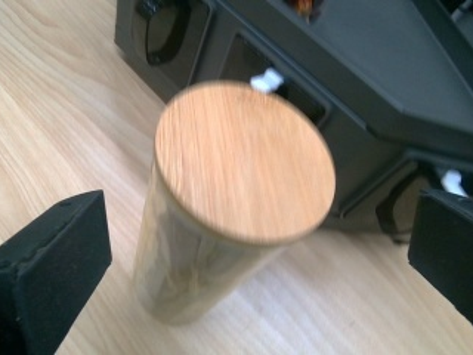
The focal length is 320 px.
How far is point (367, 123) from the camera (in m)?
0.188
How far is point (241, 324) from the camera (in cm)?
23.4
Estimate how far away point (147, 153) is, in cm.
28.9
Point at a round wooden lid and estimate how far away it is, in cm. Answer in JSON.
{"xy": [243, 157], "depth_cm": 11.7}
